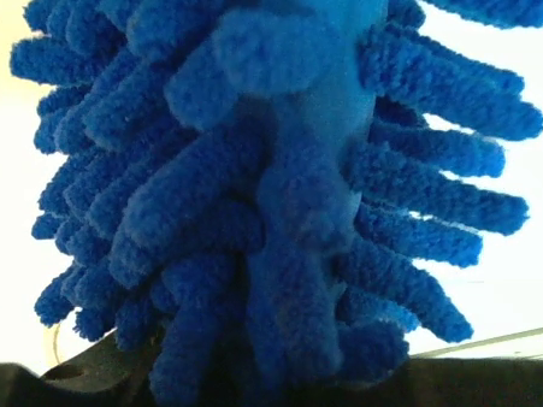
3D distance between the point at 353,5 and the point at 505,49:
22.1 centimetres.
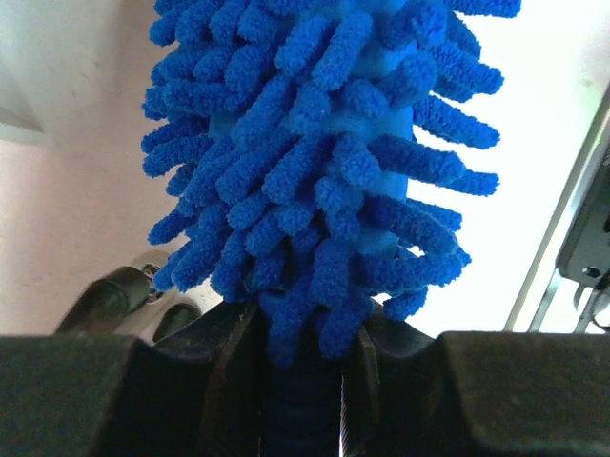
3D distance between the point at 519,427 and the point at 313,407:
7.4 centimetres.
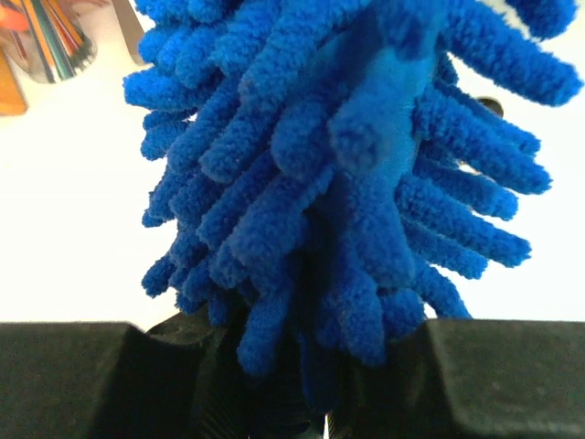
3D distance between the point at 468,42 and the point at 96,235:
32.0 centimetres.
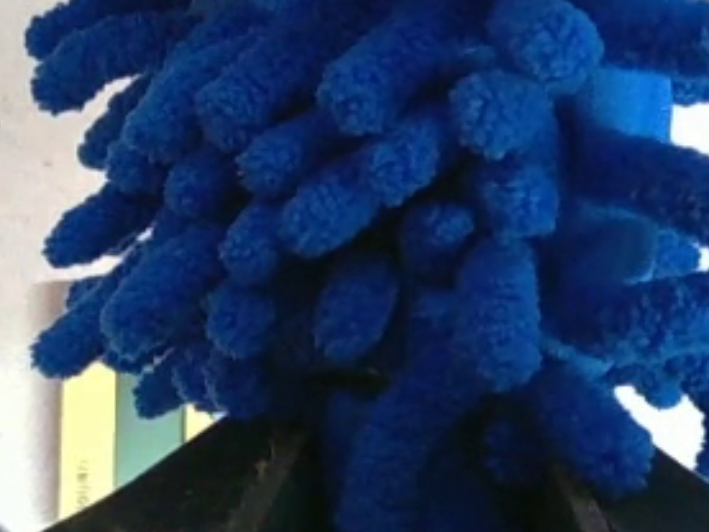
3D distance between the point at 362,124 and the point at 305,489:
3.4 centimetres.
